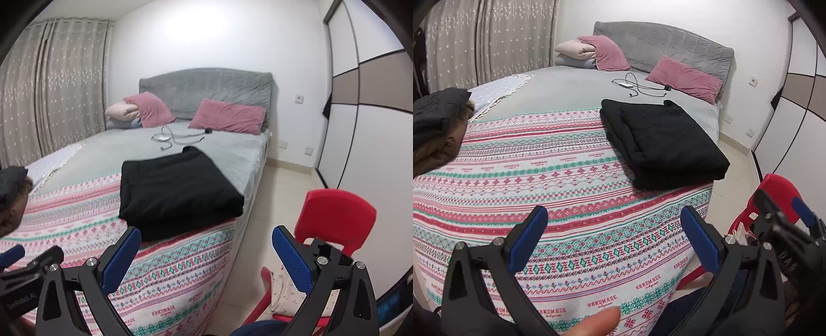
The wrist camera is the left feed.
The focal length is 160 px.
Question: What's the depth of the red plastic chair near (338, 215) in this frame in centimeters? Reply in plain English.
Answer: Approximately 33.5 cm.

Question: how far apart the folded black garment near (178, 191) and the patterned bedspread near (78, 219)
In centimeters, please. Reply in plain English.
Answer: Around 32.8 cm, point to point.

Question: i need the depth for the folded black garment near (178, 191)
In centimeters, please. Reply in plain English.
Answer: 34.7 cm, roughly.

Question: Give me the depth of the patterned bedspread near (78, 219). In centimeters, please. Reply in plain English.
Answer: 34.0 cm.

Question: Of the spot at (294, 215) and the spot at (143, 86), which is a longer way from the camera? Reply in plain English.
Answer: The spot at (143, 86) is farther.

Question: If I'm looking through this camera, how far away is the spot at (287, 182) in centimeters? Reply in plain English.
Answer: It's about 144.4 cm away.

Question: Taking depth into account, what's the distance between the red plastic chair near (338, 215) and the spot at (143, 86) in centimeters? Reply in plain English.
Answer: That's roughly 242.3 cm.

